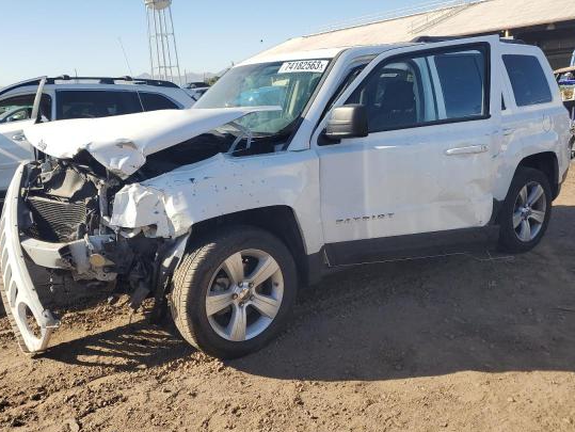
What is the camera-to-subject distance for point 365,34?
38.1m

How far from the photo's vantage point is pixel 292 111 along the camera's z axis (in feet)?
12.5

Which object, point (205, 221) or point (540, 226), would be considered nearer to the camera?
point (205, 221)

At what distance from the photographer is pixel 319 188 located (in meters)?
3.61

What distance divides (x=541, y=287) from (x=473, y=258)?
0.77 m

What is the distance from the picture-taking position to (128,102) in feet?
25.4

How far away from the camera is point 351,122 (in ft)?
11.3

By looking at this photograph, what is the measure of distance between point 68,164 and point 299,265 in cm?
177

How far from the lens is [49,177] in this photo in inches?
152

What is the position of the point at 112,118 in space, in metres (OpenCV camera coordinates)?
(-1.30, -0.72, 3.91)

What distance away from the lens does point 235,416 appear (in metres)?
2.84

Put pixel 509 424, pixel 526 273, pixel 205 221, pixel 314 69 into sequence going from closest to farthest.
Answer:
pixel 509 424, pixel 205 221, pixel 314 69, pixel 526 273

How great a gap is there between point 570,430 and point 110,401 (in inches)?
97.0

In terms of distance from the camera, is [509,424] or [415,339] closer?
[509,424]

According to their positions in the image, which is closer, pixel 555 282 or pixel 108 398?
pixel 108 398

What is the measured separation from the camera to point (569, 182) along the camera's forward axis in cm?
873

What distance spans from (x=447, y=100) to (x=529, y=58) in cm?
159

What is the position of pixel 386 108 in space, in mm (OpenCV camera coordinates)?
(752, -817, 4025)

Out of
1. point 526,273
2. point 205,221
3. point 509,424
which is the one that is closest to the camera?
point 509,424

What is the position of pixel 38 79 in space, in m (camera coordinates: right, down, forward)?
(-3.45, -1.89, 7.26)

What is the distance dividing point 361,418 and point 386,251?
144cm

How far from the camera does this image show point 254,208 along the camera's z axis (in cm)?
334

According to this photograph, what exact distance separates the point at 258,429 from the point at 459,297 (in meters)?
2.25
